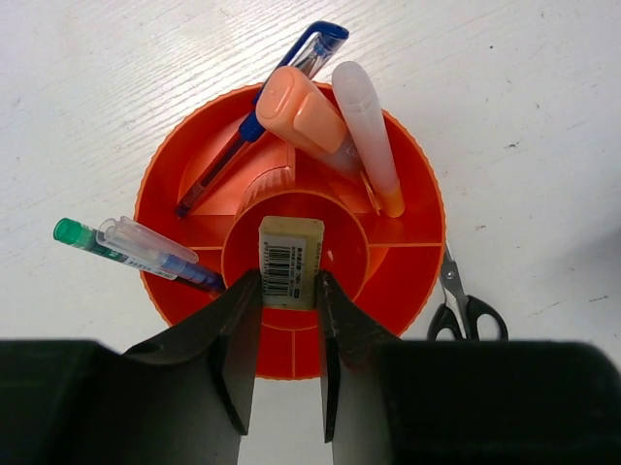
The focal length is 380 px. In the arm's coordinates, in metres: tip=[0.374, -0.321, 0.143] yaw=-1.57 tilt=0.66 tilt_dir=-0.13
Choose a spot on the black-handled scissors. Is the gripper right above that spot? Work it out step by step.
Black-handled scissors: pixel (460, 307)
Where the gripper would land: (289, 278)
Offset right in the picture ~ 0.141 m
Offset up in the picture ~ -0.074 m
Picture right, in the arm's axes = (cos(yaw), sin(yaw)) = (cos(-1.57), sin(-1.57)) = (0.001, -1.000)
Picture up, in the arm's axes = (-sin(yaw), cos(yaw)) = (1.000, 0.001)
Move = offset right * picture right + offset up * picture up = 0.141 * (0.001, -1.000) + (-0.074) * (1.000, 0.001) = (-0.074, -0.141) m
Goal = tip + move = (0.374, -0.321) + (-0.074, -0.141) = (0.300, -0.462) m
Distance to move = sqrt((-0.074)**2 + (-0.141)**2) = 0.159 m
Lined up (within 0.02 m)? 0.159 >= 0.02, so no
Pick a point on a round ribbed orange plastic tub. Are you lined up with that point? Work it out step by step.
Round ribbed orange plastic tub: pixel (384, 261)
Where the gripper would land: (289, 278)
Offset right in the picture ~ 0.066 m
Offset up in the picture ~ -0.022 m (as if seen from straight overhead; perspective puts the point's pixel above the landing spot)
Picture right, in the arm's axes = (cos(yaw), sin(yaw)) = (cos(-1.57), sin(-1.57)) = (0.001, -1.000)
Picture up, in the arm's axes = (-sin(yaw), cos(yaw)) = (1.000, 0.001)
Move = offset right * picture right + offset up * picture up = 0.066 * (0.001, -1.000) + (-0.022) * (1.000, 0.001) = (-0.022, -0.066) m
Goal = tip + move = (0.374, -0.321) + (-0.022, -0.066) = (0.352, -0.387) m
Distance to move = sqrt((-0.022)**2 + (-0.066)**2) = 0.070 m
Lined up (within 0.02 m)? 0.070 >= 0.02, so no
